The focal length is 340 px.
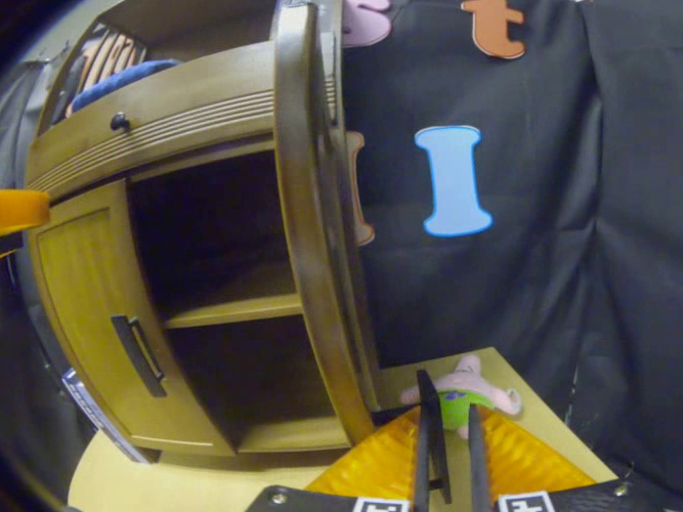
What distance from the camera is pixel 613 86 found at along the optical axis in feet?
1.864

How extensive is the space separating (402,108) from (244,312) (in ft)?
2.201

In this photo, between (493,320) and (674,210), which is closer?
(674,210)

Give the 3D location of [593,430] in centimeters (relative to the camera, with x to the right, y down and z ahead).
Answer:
(91.3, 78.3, 81.8)

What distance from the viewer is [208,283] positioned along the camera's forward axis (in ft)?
1.959

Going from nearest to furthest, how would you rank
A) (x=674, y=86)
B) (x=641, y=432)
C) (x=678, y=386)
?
(x=674, y=86) → (x=678, y=386) → (x=641, y=432)

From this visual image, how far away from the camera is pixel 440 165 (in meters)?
0.770

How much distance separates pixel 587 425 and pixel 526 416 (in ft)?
2.460

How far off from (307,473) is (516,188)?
0.936m

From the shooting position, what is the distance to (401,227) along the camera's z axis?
0.818 m

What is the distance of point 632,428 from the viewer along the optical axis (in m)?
0.613

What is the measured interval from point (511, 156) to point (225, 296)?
76.8 centimetres

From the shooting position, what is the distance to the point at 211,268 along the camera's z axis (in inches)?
28.14

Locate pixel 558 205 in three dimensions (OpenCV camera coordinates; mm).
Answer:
(601, -176, 774)

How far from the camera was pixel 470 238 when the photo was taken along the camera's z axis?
0.812 metres

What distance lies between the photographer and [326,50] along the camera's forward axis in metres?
0.334

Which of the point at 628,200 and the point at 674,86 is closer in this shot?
the point at 674,86
